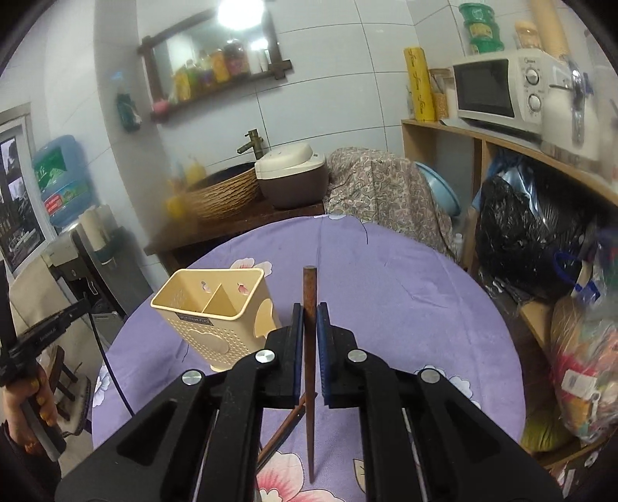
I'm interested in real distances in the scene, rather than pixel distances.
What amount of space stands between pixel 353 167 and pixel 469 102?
0.52 metres

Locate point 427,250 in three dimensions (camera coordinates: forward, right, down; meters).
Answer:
(0.443, 0.242, 0.001)

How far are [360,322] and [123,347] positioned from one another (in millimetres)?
510

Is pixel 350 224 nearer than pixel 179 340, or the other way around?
pixel 179 340

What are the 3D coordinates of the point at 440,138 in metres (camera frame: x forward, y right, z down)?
(1.004, 0.687, -0.584)

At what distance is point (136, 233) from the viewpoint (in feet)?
2.91

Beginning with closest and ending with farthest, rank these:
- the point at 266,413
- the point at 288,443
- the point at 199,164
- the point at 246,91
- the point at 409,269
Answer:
the point at 288,443 < the point at 266,413 < the point at 409,269 < the point at 246,91 < the point at 199,164

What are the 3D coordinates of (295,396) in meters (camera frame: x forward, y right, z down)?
(0.062, -0.004, 0.045)

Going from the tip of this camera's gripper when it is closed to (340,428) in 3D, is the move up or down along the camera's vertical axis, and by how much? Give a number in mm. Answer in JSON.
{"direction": "down", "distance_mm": 172}

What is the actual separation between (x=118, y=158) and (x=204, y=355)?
96.3cm

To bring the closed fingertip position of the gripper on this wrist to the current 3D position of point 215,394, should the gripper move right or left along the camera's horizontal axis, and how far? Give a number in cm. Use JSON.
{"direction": "left", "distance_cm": 3.0}

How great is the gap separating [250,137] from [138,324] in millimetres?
916

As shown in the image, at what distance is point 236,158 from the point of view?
1.13 m

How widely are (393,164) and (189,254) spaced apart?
0.95 meters

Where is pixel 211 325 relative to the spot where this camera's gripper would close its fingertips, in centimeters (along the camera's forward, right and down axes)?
(8.7, -10.0, 4.0)

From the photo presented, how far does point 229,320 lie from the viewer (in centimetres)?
19.9

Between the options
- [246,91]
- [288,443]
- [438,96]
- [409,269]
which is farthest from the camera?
[246,91]

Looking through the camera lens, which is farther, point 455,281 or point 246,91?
point 246,91

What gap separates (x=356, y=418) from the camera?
0.22m

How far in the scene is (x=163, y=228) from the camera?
1.02 metres

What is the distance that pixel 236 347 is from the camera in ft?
0.77

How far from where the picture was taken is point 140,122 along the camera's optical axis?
0.77 m

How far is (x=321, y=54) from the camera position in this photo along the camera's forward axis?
858 mm

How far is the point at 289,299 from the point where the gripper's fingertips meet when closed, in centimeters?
29.6

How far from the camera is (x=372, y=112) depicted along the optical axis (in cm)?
102.3

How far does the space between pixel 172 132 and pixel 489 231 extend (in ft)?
4.78

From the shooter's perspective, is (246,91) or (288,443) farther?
(246,91)
